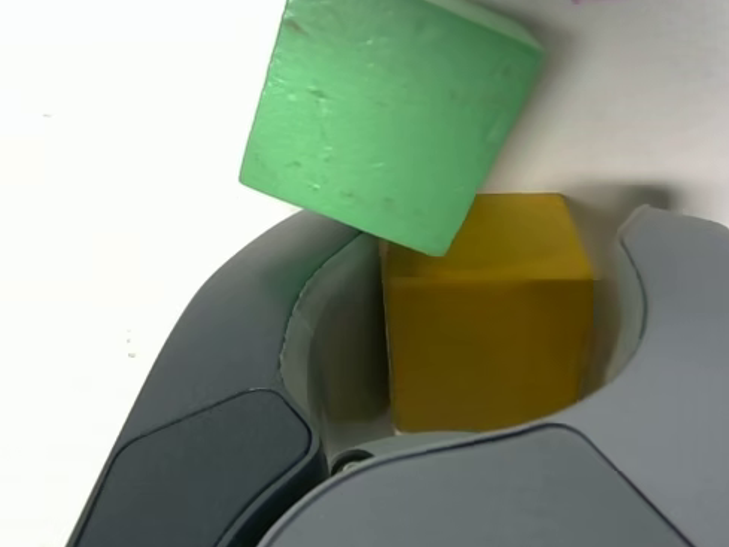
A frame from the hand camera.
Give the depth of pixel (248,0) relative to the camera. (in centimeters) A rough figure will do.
I'd say 12 centimeters.
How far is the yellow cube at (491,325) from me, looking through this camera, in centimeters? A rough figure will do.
Roughly 11 centimeters.
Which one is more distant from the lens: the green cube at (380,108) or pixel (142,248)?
It's pixel (142,248).
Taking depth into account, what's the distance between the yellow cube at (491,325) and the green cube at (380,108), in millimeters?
About 46 millimeters.
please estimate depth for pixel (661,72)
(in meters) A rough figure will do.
Its depth is about 0.12 meters.
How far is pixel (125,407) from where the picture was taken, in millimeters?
Roughly 193 millimeters.
